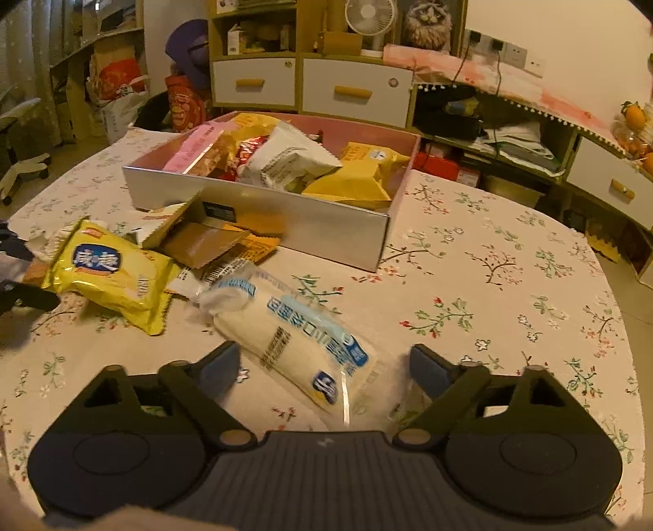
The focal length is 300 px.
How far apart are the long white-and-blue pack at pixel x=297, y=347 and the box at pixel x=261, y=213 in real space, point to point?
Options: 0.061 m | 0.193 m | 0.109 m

0.109 m

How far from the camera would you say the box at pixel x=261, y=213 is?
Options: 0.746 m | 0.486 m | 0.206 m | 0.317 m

0.206 m

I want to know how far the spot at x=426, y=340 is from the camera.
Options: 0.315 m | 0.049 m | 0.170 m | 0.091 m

0.170 m

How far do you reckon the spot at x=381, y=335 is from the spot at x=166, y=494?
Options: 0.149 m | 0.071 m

0.149 m

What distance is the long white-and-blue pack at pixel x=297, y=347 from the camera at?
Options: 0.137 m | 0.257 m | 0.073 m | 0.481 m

0.137 m

